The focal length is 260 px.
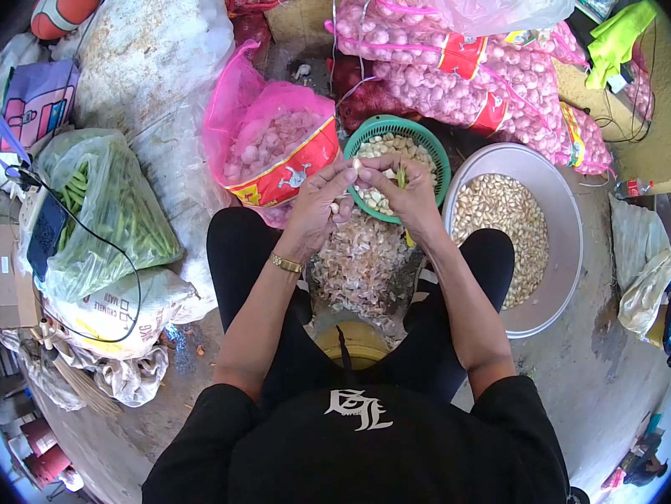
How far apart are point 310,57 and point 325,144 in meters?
0.578

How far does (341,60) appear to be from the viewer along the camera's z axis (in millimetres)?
642

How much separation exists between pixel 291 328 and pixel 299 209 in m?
0.240

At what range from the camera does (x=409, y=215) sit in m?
0.306

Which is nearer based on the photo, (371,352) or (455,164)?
(371,352)

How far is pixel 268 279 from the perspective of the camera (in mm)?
318

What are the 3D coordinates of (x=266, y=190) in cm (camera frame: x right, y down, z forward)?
(-14.6, -13.1, 52.5)

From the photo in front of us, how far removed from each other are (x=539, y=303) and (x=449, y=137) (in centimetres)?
68.7

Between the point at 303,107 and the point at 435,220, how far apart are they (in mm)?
405

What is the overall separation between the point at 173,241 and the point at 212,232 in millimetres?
163

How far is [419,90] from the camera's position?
0.572 meters

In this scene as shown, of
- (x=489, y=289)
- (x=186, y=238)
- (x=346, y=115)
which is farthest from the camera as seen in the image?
(x=346, y=115)

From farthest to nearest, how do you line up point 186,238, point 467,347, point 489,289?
1. point 186,238
2. point 489,289
3. point 467,347

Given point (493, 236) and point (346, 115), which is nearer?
point (493, 236)

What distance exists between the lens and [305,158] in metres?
0.512

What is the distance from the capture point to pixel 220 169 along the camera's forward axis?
1.615 ft

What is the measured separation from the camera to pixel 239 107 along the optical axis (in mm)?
482

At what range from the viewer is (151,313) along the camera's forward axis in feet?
1.309

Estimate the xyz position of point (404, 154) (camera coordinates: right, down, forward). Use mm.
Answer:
(212, -300, 739)

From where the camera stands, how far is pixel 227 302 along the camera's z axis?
395mm

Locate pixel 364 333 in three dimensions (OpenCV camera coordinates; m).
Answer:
(0.087, 0.245, 0.754)

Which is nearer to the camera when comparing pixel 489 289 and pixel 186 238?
pixel 489 289

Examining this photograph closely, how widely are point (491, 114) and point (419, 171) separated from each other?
0.538 metres
